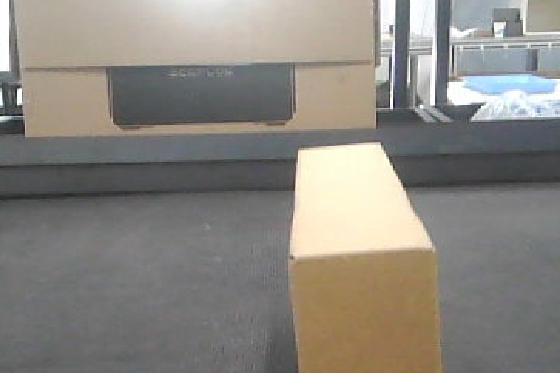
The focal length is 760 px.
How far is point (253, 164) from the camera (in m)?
1.023
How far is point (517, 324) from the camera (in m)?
0.584
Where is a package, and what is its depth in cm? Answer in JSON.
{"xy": [363, 290], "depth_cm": 27.6}
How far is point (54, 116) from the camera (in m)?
1.025
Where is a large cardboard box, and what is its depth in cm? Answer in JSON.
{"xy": [195, 45], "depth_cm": 100.4}
